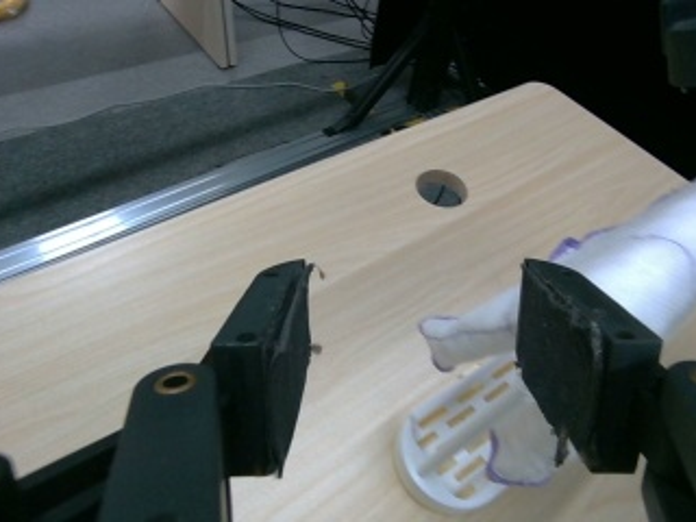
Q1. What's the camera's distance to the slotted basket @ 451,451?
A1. 10.9 inches

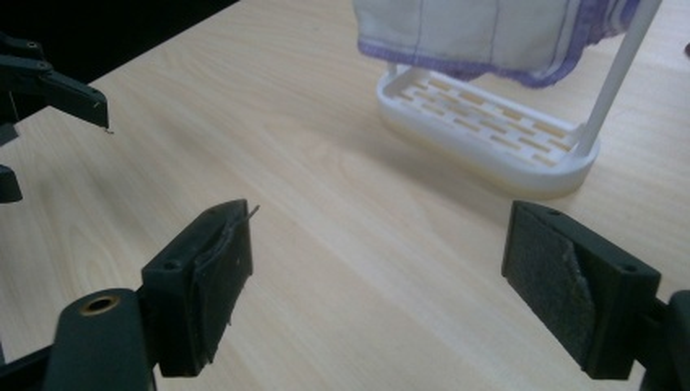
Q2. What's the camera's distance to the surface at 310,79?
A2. 14.2 inches

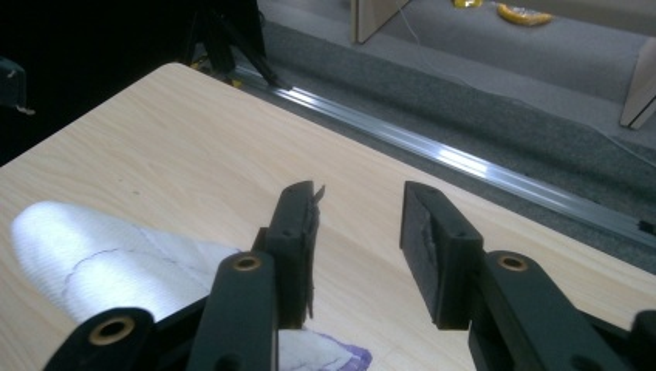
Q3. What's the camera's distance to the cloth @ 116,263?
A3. 4.8 inches

